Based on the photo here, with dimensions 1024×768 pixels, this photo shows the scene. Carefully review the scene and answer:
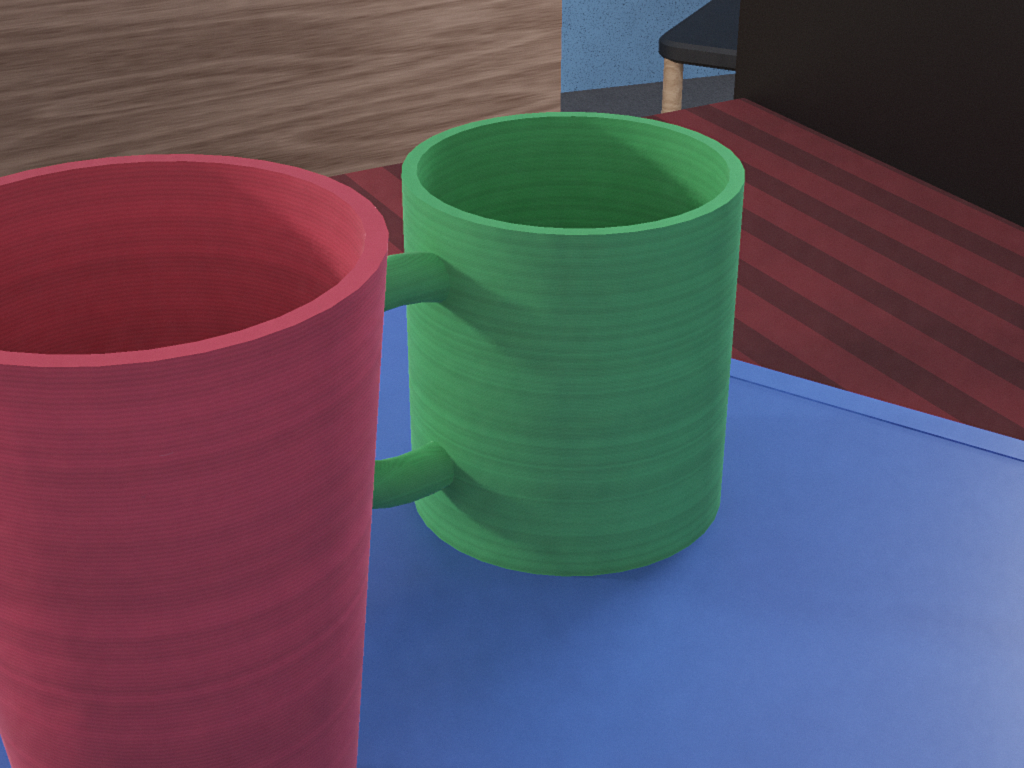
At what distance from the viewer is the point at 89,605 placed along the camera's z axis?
19.4 centimetres

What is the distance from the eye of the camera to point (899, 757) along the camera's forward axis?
276 mm

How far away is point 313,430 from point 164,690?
4.0cm

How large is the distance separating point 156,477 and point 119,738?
0.143 feet

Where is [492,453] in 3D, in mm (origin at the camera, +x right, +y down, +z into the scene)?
(-4, 14, 315)

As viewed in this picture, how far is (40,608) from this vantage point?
19.6cm

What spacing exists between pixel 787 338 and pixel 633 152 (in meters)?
0.443

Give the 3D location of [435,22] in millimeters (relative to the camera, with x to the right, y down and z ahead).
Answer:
(-63, -296, 1280)

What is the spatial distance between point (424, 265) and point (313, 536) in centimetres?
10.6

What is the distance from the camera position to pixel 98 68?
1.160 m

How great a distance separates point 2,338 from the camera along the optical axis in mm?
228

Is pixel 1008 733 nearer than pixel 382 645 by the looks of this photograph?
Yes

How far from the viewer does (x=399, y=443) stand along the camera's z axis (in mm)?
371

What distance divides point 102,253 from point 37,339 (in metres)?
0.016

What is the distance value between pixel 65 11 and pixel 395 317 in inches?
31.42

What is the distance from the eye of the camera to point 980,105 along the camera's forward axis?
90.5cm

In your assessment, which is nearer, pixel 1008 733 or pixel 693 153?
pixel 1008 733

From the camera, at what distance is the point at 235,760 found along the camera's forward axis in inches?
8.38

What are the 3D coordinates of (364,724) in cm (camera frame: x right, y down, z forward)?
(-2.7, 6.2, 28.4)

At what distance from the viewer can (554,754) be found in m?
0.277

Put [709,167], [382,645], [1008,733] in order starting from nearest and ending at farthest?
[1008,733], [382,645], [709,167]

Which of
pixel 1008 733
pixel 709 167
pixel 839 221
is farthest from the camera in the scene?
pixel 839 221
